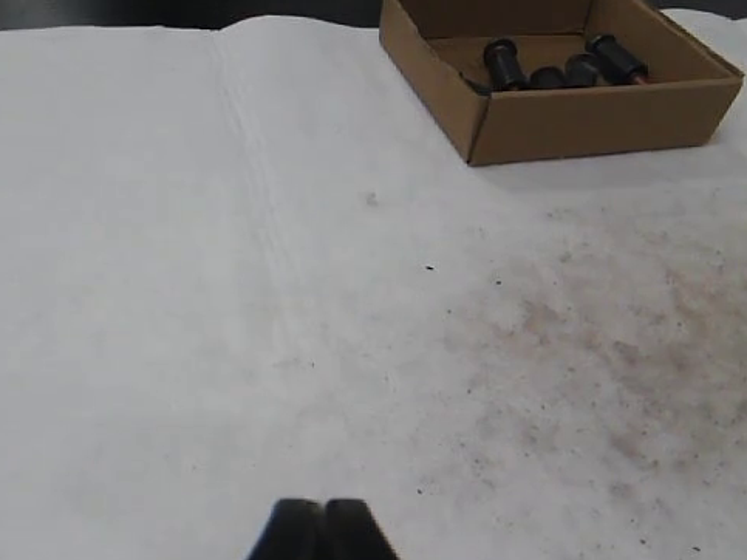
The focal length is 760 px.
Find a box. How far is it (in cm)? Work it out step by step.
Position in the image: (583, 130)
Edge pixels: (409, 83), (741, 83)
Size in pixels = 741 − 409 = 332 px
Real size ≈ 17.6 cm
Depth = focal length × real size ÷ size in pixels = 760 × 17.6 ÷ 332 = 40.3 cm
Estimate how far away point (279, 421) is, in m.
0.271
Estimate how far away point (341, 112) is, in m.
0.430
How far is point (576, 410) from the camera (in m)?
0.288
